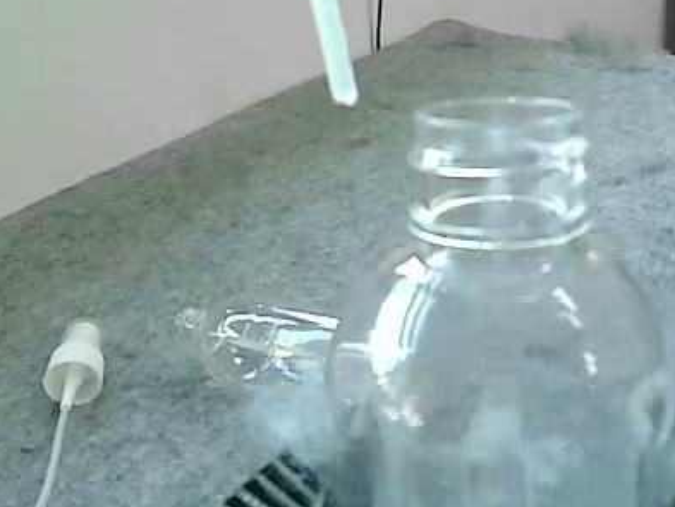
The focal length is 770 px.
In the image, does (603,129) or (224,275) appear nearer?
(224,275)

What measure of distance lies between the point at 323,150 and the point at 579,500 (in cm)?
45.0

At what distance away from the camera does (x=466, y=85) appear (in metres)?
0.610

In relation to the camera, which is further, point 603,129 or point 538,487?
point 603,129

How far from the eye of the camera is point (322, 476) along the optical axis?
0.110 m

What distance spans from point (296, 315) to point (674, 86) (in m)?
0.359

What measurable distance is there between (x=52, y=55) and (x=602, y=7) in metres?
0.755

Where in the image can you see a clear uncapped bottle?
(255, 344)

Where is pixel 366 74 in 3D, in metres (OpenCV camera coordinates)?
(0.025, -0.148, 0.656)

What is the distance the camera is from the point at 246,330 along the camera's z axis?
362mm

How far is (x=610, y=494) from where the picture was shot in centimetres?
9.5

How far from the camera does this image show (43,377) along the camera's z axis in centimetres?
35.4

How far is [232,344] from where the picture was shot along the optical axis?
354 mm

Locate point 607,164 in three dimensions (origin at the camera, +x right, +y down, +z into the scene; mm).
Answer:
(163, -54, 463)

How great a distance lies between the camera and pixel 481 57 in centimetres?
66.3

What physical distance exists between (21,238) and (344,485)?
407 mm

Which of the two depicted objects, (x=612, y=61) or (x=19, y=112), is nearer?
(x=19, y=112)

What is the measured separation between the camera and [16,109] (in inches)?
19.23
